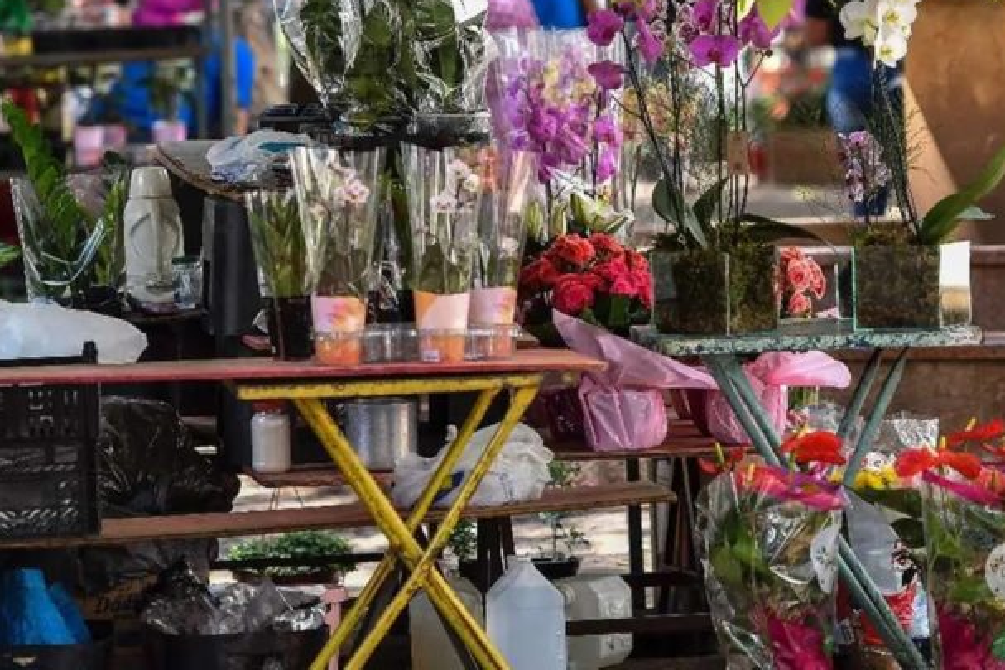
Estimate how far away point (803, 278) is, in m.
11.09
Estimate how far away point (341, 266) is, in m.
9.61
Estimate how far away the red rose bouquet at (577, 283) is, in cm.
1132.8
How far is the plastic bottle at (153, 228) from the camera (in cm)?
1183.9
